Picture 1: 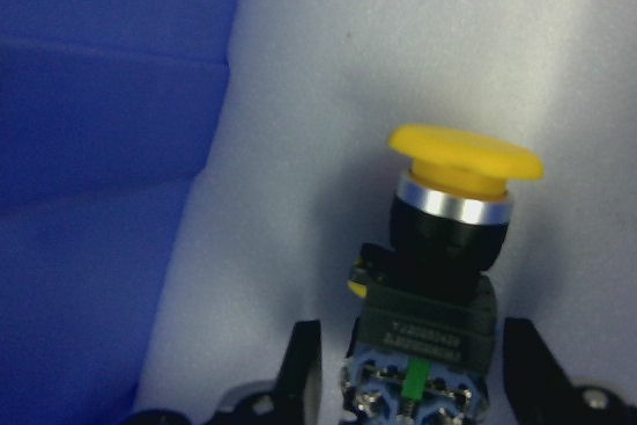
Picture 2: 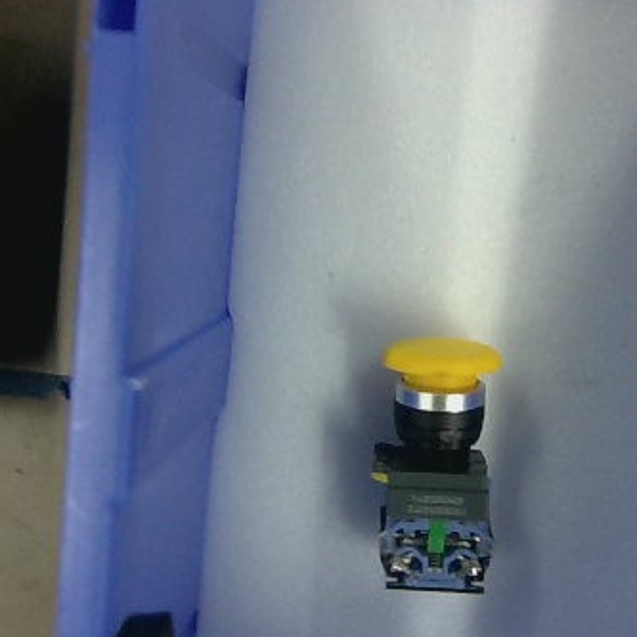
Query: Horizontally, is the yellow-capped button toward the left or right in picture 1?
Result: right
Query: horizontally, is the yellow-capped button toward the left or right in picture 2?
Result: right
